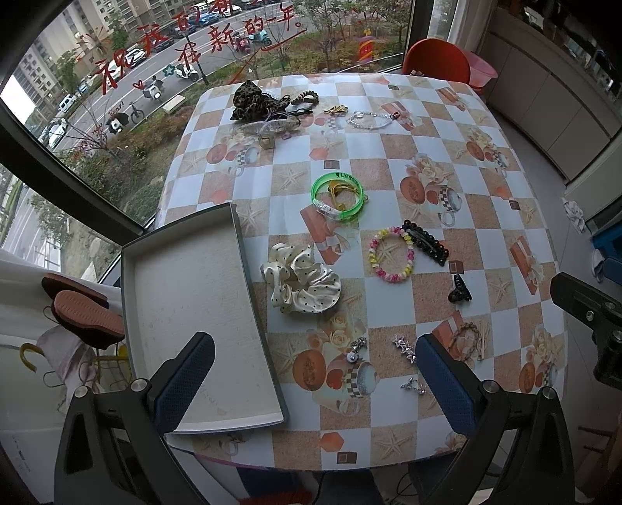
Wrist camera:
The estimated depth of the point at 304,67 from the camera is 152.3 cm.
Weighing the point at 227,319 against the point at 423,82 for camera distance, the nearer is the point at 227,319.
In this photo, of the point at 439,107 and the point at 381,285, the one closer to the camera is the point at 381,285.
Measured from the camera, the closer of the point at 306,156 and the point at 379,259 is the point at 379,259.
